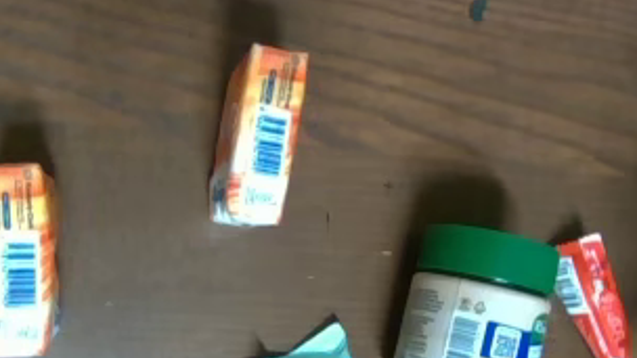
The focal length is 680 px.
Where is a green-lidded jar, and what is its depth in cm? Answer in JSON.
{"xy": [487, 271], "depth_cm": 30.8}
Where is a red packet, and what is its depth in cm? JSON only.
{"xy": [587, 292], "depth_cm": 38.7}
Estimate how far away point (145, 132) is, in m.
0.323
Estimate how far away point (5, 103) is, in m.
0.305
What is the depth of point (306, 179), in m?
0.347
